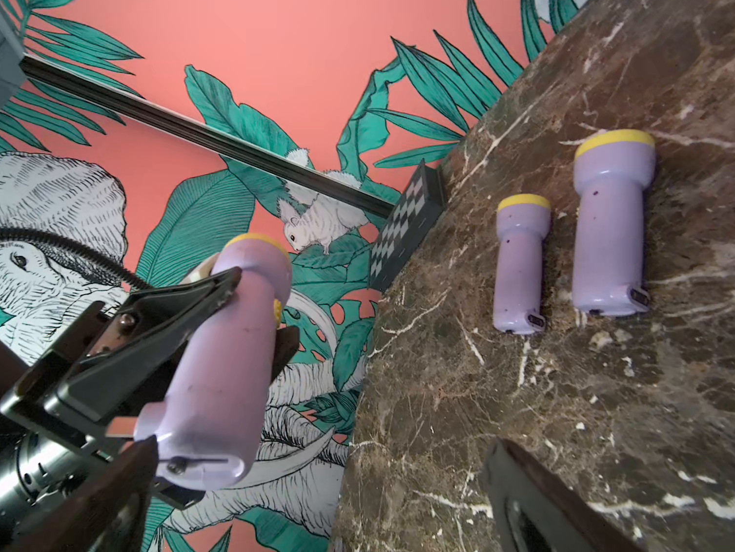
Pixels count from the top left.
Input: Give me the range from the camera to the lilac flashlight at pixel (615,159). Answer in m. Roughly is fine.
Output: I'd estimate 0.23 m.
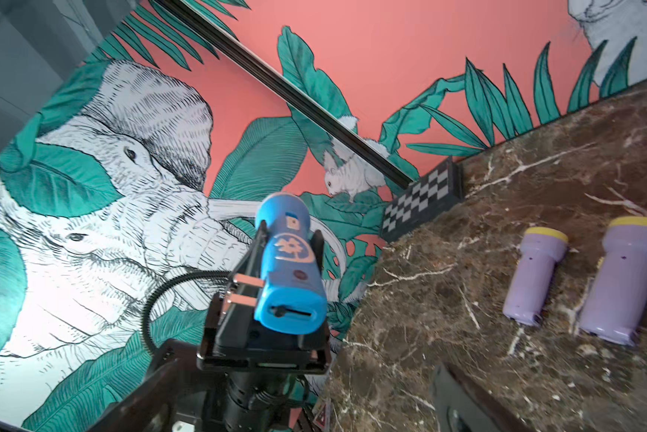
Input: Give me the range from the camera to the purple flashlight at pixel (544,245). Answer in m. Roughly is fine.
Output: I'd estimate 0.33 m.
